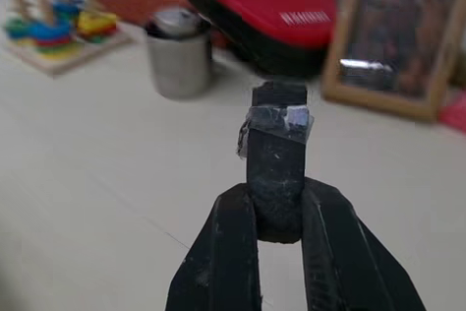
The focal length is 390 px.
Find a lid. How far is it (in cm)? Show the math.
Position in the image: (175, 21)
Endpoints: (154, 21), (200, 21)
Apparent span = 200 - 154 = 46 px
Real span ~ 4.9 cm
Distance from the camera = focal length * real span / apparent span = 390 * 4.9 / 46 = 41.5 cm
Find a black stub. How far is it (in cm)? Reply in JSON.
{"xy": [275, 158], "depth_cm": 9.4}
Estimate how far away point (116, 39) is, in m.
0.537
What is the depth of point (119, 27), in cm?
60.4
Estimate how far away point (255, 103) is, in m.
0.097
